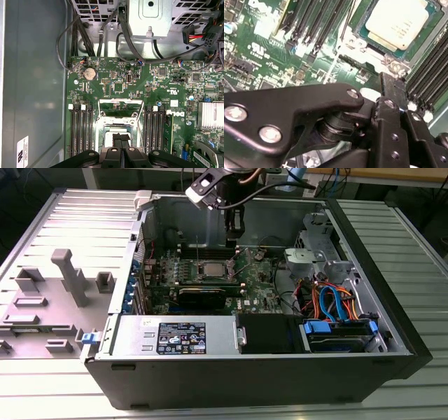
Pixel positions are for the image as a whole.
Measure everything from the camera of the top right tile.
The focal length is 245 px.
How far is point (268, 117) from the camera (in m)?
0.074
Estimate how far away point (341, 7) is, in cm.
20.3
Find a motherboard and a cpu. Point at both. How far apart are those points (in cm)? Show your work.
Motherboard: pixel (266, 29), depth ≈ 21.3 cm
Cpu: pixel (398, 13), depth ≈ 20.0 cm
Gap in the image plane ≈ 11.5 cm
Depth gap = 21.3 − 20.0 = 1.3 cm
Total distance = √(gap in the image plane² + depth gap²) = √(11.5² + 1.3²) = 11.6 cm
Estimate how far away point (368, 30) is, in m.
0.209
